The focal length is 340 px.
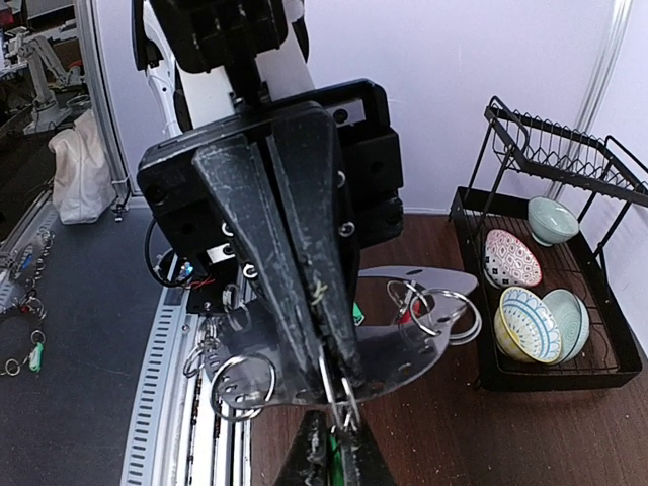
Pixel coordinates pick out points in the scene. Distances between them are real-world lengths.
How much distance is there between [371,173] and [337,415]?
95 mm

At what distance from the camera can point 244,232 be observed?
8.5 cm

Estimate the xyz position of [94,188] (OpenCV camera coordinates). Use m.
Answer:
(-0.456, -0.099, 0.560)

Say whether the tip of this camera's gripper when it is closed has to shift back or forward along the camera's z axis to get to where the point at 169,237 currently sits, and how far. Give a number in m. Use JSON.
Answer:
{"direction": "forward", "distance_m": 0.036}

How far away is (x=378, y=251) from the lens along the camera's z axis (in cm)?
59.6

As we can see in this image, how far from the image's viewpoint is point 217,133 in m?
0.110

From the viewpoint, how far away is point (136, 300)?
47.4 centimetres

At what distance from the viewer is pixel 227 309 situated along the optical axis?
474mm

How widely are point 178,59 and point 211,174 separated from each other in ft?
0.123

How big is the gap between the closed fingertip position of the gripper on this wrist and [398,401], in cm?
35.0

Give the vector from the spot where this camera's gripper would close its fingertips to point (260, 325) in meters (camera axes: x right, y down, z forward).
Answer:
(-0.021, -0.030, 0.004)

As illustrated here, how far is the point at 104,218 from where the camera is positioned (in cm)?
60.6

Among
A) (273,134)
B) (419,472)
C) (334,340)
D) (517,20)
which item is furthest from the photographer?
(517,20)

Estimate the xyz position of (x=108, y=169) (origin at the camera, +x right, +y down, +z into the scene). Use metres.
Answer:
(-0.447, -0.143, 0.593)

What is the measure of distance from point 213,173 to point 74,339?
493 mm

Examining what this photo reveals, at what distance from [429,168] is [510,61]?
0.285m

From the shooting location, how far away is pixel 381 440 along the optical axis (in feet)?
1.169

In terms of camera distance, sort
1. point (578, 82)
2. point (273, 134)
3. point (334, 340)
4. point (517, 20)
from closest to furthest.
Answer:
point (334, 340) < point (273, 134) < point (517, 20) < point (578, 82)

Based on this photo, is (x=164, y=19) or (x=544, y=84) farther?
(x=544, y=84)

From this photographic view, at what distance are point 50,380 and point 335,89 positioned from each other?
524 mm

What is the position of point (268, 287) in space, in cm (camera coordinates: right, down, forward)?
(-1.4, 1.1, 7.8)

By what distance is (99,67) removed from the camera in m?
0.475

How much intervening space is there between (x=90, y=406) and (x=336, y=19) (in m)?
0.688

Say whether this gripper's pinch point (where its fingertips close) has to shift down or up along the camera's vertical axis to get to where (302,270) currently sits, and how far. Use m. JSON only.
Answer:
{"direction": "up", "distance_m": 0.047}

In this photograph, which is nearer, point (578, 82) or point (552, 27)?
point (552, 27)

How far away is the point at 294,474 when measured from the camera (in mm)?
61

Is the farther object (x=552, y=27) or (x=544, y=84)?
(x=544, y=84)
